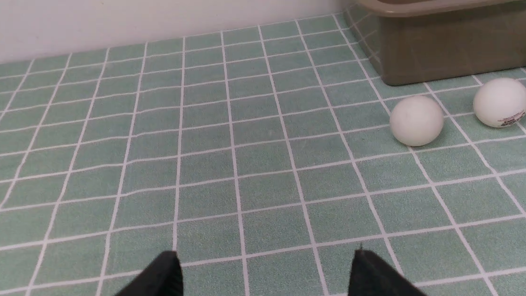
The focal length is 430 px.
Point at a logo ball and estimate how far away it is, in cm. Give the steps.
Position in the image: (501, 102)
Opposite edges: (488, 80), (513, 124)
Size in the image = √((513 − 488)² + (124 − 80)²) = 51 px
Real size ≈ 4.0 cm
Depth = focal length × real size / size in the image = 430 × 4.0 / 51 = 33.7 cm
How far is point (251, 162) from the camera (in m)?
0.360
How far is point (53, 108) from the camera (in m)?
0.450
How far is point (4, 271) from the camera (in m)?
0.296
